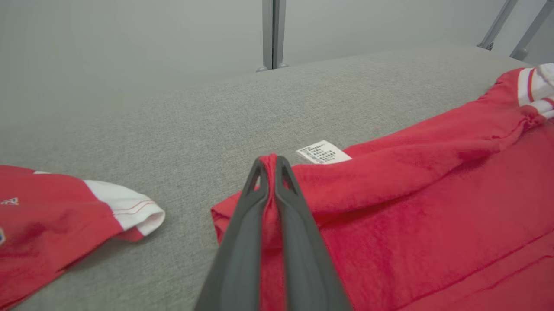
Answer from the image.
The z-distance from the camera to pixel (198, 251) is five inches.
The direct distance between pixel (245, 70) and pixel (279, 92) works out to sixteen inches.
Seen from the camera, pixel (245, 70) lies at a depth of twenty-four inches.
